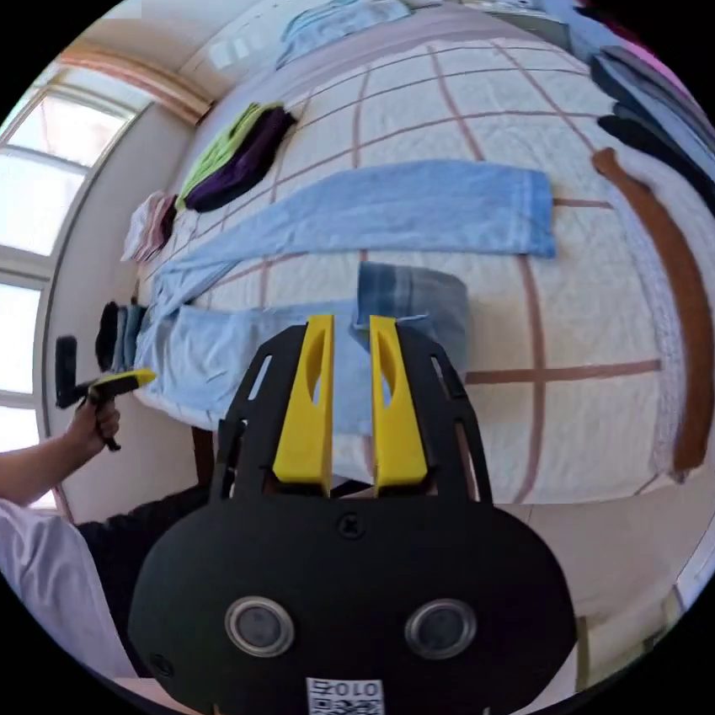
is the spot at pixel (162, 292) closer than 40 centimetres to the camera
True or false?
false
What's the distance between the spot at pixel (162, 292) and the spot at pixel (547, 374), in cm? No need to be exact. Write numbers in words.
one hundred four centimetres
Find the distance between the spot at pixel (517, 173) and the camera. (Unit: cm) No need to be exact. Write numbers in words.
twenty centimetres
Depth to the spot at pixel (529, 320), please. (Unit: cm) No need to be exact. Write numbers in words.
twenty centimetres
